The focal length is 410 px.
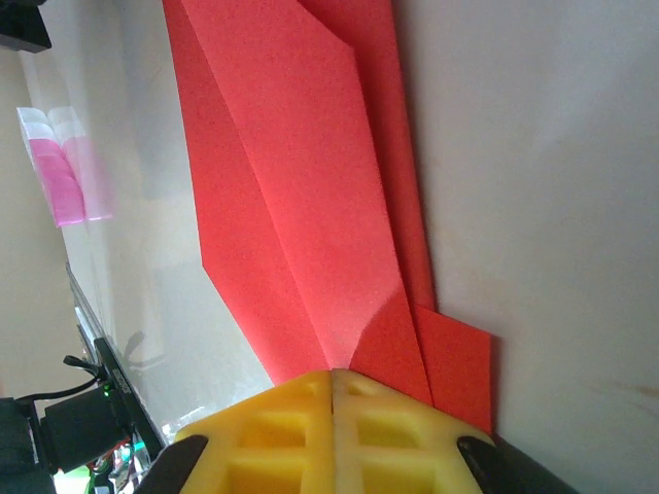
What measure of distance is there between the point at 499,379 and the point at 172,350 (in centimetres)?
19.9

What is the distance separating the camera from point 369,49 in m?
0.064

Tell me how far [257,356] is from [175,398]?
0.475ft

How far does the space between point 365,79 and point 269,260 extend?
55mm

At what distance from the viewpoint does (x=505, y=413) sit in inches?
2.52

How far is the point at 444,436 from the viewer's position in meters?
0.063

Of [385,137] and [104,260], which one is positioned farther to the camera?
[104,260]

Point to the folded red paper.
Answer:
(299, 185)

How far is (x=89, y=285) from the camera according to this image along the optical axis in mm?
455

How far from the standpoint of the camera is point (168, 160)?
158mm

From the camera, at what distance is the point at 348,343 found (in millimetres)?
87

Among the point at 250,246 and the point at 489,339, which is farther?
the point at 250,246

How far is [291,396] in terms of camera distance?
78mm

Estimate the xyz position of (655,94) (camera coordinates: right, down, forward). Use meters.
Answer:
(0.034, -0.016, 0.041)

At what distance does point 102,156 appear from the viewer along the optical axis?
250 millimetres

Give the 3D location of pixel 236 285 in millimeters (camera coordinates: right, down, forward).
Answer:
(-28, 12, 126)

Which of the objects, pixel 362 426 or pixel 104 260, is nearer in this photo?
pixel 362 426

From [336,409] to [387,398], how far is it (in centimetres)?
1.1
